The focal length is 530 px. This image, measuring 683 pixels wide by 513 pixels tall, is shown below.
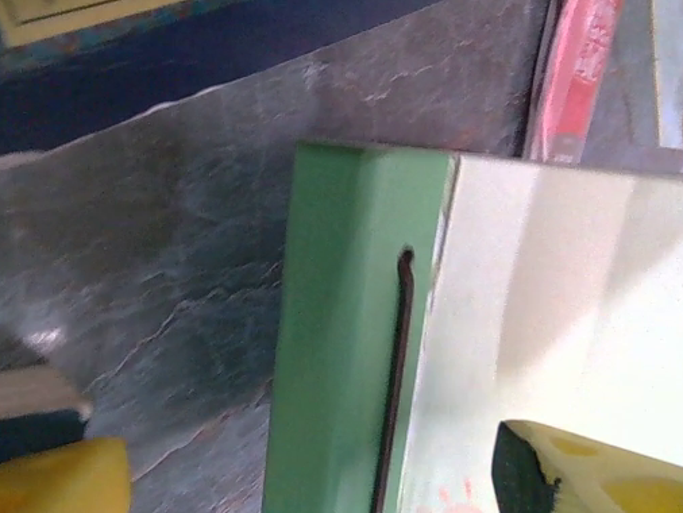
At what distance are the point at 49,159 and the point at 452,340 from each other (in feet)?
0.257

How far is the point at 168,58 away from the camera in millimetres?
79

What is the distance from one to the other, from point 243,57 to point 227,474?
11.0 cm

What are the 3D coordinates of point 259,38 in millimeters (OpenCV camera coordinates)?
(-14, -38, 90)

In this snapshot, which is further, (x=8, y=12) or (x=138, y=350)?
(x=138, y=350)

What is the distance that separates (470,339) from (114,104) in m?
0.074

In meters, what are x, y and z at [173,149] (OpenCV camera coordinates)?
(-0.033, -0.021, 0.102)

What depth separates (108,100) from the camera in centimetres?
7.3

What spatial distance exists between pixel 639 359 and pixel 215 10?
0.337ft

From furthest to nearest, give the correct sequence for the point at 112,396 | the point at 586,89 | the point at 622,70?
1. the point at 622,70
2. the point at 586,89
3. the point at 112,396

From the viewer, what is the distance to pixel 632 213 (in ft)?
0.331

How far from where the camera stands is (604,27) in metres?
0.246

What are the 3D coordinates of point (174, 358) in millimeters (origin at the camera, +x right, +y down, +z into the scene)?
(-38, 23, 118)

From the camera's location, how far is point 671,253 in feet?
0.340

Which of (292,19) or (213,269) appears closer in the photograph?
(292,19)

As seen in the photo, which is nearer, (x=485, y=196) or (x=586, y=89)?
(x=485, y=196)

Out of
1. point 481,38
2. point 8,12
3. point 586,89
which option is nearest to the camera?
point 8,12

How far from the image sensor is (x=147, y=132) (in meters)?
0.096

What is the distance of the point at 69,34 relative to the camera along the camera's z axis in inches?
2.69

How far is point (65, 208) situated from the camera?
8.8cm

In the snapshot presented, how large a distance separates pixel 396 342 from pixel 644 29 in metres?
0.331

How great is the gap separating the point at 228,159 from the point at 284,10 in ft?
0.110

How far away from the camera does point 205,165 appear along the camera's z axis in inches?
4.28
